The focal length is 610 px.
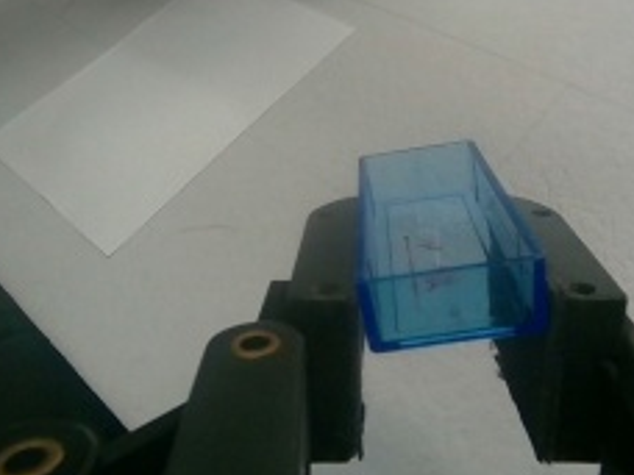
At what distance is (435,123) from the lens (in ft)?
0.777

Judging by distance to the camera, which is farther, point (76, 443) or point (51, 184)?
point (51, 184)

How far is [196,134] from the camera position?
26.5 centimetres

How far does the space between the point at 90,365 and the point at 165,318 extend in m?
0.029

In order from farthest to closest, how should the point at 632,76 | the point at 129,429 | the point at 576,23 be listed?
the point at 576,23, the point at 632,76, the point at 129,429

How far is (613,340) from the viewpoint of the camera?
7.3 cm

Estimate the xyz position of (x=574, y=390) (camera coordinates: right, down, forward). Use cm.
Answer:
(3.3, 2.0, 7.5)

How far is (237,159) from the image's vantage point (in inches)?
9.92

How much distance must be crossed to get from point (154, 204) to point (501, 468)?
16.3cm

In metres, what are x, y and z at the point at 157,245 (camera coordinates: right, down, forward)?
(-0.060, 0.003, 0.238)

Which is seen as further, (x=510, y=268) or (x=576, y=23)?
(x=576, y=23)

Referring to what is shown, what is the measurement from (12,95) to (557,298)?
0.308 metres

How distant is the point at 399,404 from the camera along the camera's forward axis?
0.183m

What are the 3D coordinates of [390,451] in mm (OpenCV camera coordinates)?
(22, 62, 176)

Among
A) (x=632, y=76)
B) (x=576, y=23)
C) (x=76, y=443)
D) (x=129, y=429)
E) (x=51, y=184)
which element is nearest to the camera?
(x=76, y=443)

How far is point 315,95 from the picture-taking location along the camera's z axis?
10.26 inches

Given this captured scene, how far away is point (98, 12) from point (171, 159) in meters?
0.128

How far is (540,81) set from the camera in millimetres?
234

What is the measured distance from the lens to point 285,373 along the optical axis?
2.67 inches

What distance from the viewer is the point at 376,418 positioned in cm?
18.2

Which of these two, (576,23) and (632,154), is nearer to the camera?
(632,154)
